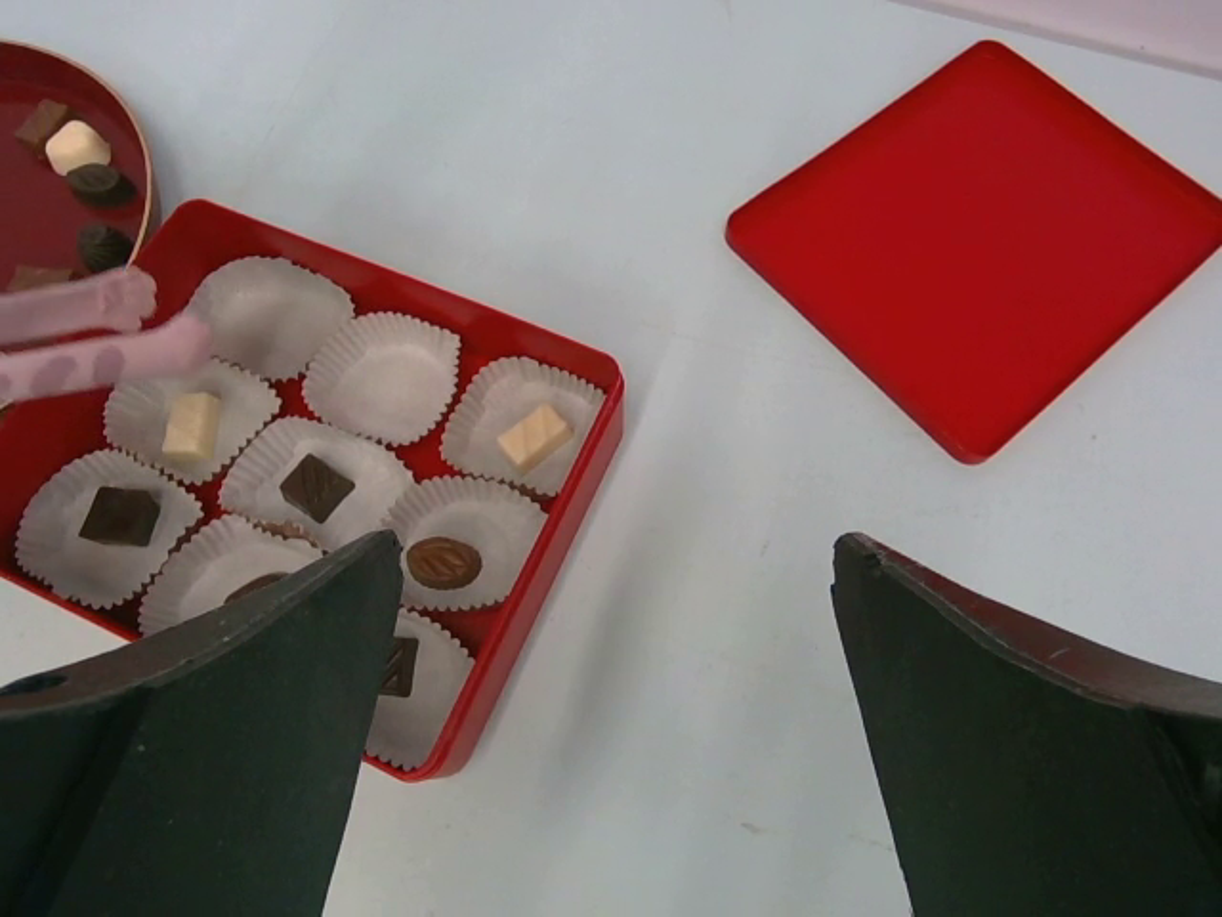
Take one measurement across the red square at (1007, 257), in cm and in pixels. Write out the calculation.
Real span ≈ 20.0 cm
Opposite edges: (876, 114), (1098, 356)
Apparent span = √((1098 - 876)² + (356 - 114)²) = 328 px
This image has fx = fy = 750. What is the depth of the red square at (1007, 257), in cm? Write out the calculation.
Distance = focal length × real span / apparent span = 750 × 20.0 / 328 = 45.7 cm
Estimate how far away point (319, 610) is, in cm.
11.1
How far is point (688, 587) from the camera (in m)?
0.36
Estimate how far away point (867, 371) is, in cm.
40.4
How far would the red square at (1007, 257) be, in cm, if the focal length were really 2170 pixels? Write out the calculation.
Distance = focal length × real span / apparent span = 2170 × 20.0 / 328 = 132.3 cm
